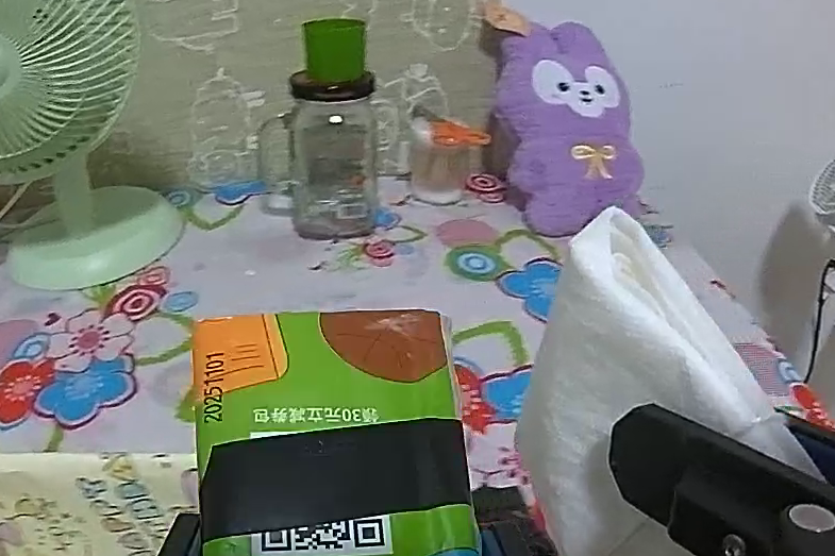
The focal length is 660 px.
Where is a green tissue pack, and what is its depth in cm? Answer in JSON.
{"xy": [343, 548], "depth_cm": 10.7}
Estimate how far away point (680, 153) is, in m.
0.693
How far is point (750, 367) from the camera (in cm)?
42.9
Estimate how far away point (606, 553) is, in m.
0.128
